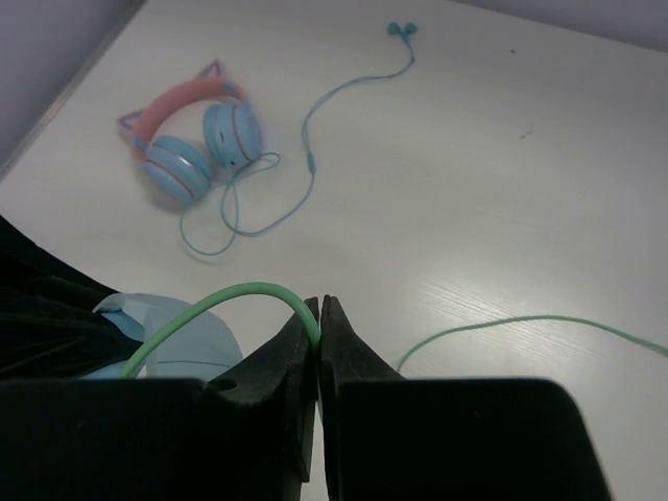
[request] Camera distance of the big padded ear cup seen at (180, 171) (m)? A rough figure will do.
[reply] 0.48
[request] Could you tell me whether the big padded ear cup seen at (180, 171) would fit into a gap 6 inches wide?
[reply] Yes.
